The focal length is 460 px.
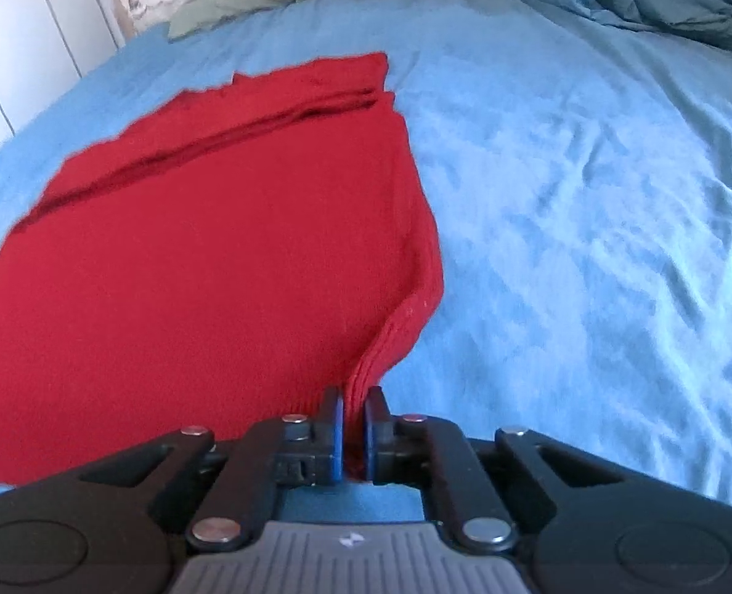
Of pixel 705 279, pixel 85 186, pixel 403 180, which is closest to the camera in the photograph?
pixel 705 279

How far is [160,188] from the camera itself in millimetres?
393

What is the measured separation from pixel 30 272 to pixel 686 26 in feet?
2.709

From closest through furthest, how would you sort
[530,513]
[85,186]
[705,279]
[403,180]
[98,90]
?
[530,513], [705,279], [403,180], [85,186], [98,90]

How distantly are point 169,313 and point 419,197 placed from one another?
172 millimetres

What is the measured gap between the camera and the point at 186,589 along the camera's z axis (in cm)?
4.5

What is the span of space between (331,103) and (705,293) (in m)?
0.369

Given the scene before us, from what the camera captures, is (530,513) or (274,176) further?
(274,176)

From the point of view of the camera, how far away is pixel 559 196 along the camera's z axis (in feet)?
0.902

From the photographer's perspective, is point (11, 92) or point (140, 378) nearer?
point (140, 378)

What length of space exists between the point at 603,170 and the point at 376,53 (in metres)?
0.351

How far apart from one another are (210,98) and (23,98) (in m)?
1.153

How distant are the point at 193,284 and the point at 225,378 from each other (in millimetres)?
100

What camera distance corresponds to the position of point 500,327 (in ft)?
0.687

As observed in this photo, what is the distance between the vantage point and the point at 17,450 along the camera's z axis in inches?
7.42

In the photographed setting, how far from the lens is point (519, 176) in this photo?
0.301 metres

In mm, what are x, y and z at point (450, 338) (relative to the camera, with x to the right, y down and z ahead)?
(39, 19, 211)

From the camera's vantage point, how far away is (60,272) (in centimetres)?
33.4

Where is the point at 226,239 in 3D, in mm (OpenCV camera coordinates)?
(-97, -40, 308)

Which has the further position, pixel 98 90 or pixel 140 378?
pixel 98 90

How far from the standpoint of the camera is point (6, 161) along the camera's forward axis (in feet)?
2.435

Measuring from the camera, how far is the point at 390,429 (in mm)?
102

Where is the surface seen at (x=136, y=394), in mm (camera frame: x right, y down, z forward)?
(-114, 49, 205)
